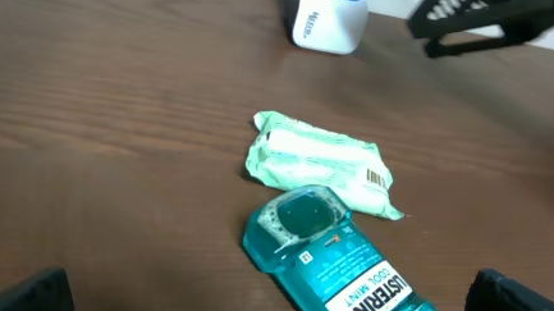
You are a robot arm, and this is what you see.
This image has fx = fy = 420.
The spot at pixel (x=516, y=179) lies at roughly 17 in from the camera.
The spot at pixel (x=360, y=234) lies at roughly 11 in from the camera.
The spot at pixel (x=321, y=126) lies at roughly 16 in from the camera.
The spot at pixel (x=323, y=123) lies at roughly 16 in from the camera.
